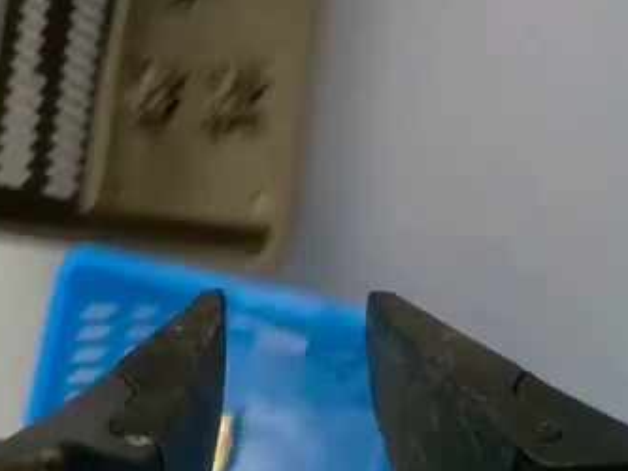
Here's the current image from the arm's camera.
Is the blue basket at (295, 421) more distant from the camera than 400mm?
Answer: No
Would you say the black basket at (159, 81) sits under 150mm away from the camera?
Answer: No
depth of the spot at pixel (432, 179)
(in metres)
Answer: 0.21m, roughly.
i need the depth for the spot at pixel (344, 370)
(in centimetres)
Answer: It's roughly 21cm from the lens.
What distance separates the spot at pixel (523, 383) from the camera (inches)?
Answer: The spot at pixel (523, 383) sits about 3in away.
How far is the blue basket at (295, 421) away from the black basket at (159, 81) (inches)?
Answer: That's roughly 5in.
